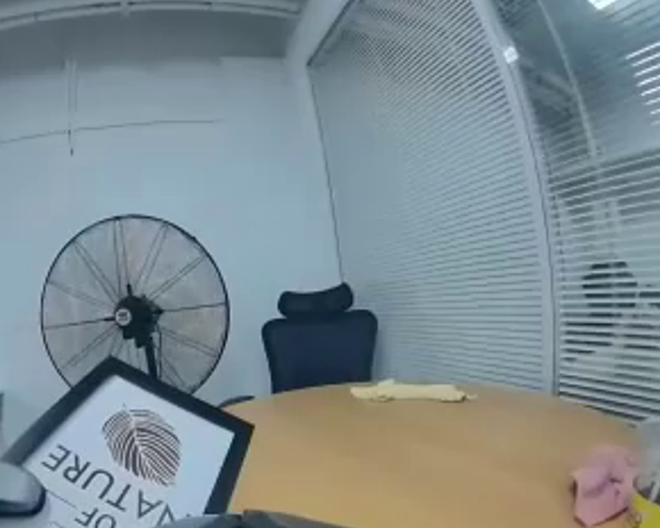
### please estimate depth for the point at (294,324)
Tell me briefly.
The depth of the point at (294,324) is 1.57 meters.

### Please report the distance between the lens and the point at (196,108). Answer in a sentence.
In this image, the depth of the point at (196,108) is roughly 1.92 meters.

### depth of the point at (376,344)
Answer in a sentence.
The camera is separated from the point at (376,344) by 1.59 meters.

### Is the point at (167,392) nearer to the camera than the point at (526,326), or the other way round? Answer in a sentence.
Measured from the camera, the closer of the point at (526,326) and the point at (167,392) is the point at (167,392).

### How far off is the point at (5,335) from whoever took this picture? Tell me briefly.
The point at (5,335) is at a depth of 1.28 meters.

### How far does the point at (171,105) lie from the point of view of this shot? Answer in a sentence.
From the lens, the point at (171,105) is about 1.87 meters away.

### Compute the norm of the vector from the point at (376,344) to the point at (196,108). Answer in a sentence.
From the point at (376,344) to the point at (196,108) it is 1.67 meters.

